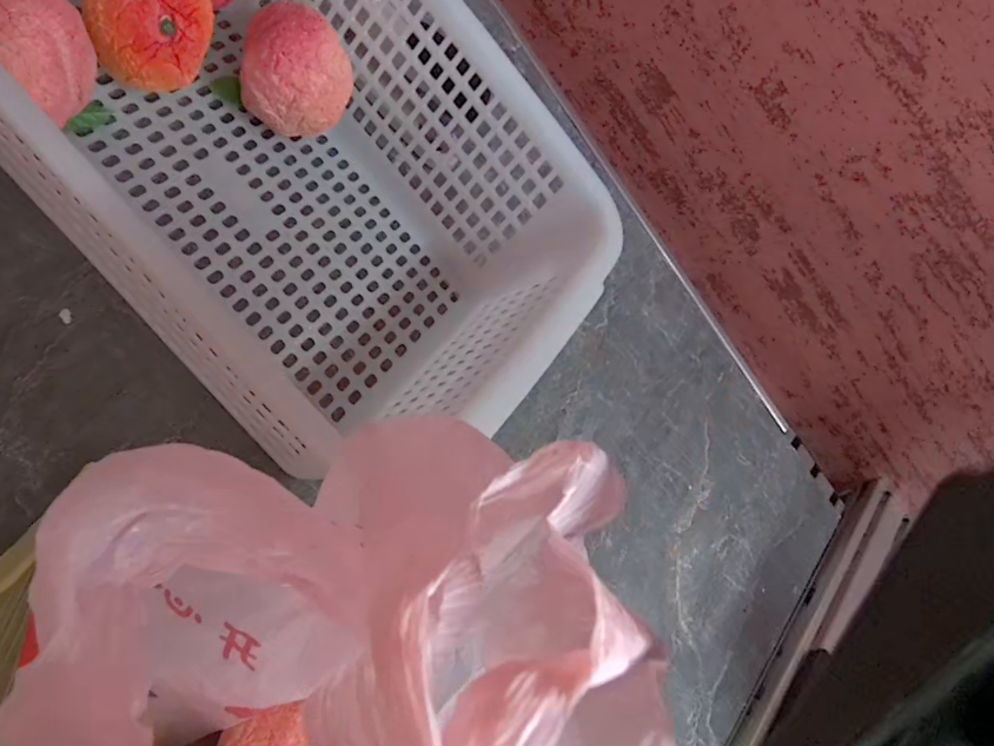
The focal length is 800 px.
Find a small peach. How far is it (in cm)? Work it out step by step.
Position in the image: (298, 74)
Edge pixels: (240, 70), (352, 70)
Apparent size = 352 - 240 = 112 px
Real size: about 6.2 cm
Distance = focal length * real size / apparent size = 800 * 6.2 / 112 = 44.3 cm
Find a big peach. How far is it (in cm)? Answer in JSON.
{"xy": [150, 15], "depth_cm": 39.8}
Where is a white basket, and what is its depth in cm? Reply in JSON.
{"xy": [369, 271], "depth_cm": 49.0}
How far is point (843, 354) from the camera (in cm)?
70.4
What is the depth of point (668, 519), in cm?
56.9
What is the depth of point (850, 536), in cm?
67.8
